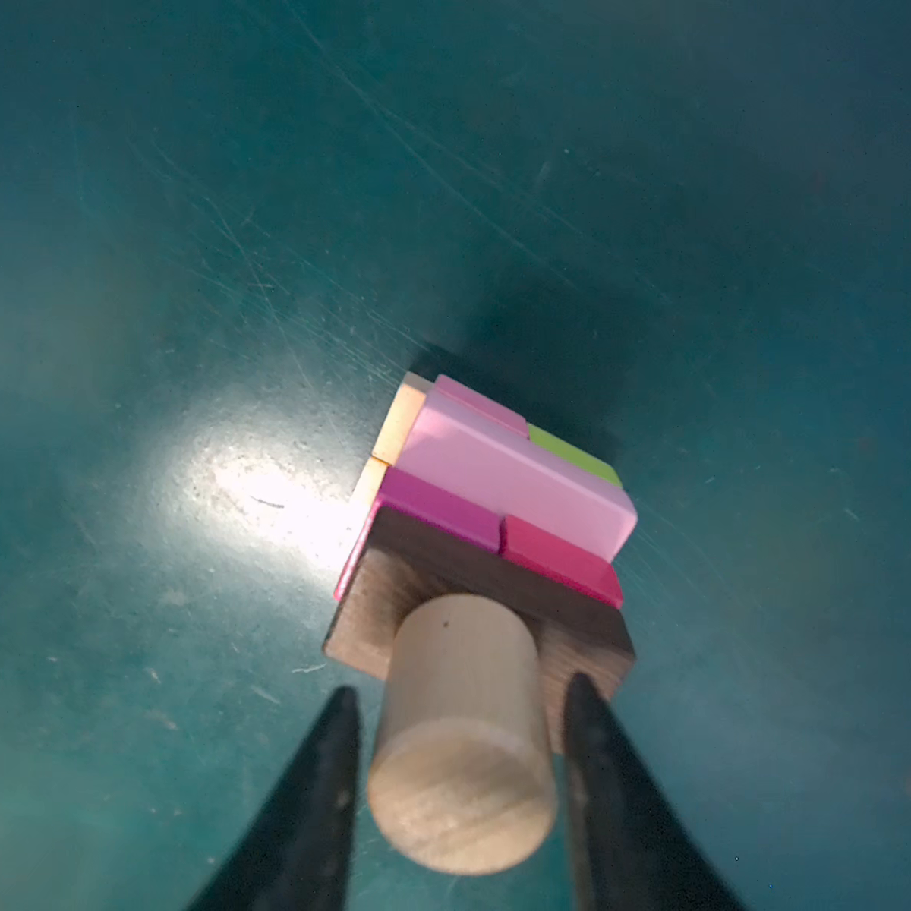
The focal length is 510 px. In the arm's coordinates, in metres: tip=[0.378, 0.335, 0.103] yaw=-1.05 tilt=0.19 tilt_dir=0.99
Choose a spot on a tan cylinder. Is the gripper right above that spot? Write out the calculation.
Tan cylinder: at (464, 792)
Spot straight below the gripper: (439, 711)
Error right in the picture ~ 0.005 m
Error up in the picture ~ 0.001 m
Picture right, in the arm's axes = (cos(yaw), sin(yaw)) = (cos(-1.05), sin(-1.05)) = (0.498, -0.867)
Picture up, in the arm's axes = (-sin(yaw), cos(yaw)) = (0.867, 0.498)
Move = error right * picture right + error up * picture up = 0.005 * (0.498, -0.867) + 0.001 * (0.867, 0.498) = (0.003, -0.004) m
Target = tip + move = (0.378, 0.335) + (0.003, -0.004) = (0.381, 0.331) m
Distance to move = sqrt(0.003**2 + (-0.004)**2) = 0.005 m
Lined up (within 0.02 m)? 0.005 < 0.02, so yes
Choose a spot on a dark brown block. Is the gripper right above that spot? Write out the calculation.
Dark brown block: at (418, 564)
Spot straight below the gripper: (439, 711)
Error right in the picture ~ -0.005 m
Error up in the picture ~ 0.020 m
Picture right, in the arm's axes = (cos(yaw), sin(yaw)) = (cos(-1.05), sin(-1.05)) = (0.498, -0.867)
Picture up, in the arm's axes = (-sin(yaw), cos(yaw)) = (0.867, 0.498)
Move = error right * picture right + error up * picture up = -0.005 * (0.498, -0.867) + 0.020 * (0.867, 0.498) = (0.015, 0.014) m
Target = tip + move = (0.378, 0.335) + (0.015, 0.014) = (0.393, 0.349) m
Distance to move = sqrt(0.015**2 + 0.014**2) = 0.021 m
Lined up (within 0.02 m)? 0.021 >= 0.02, so no
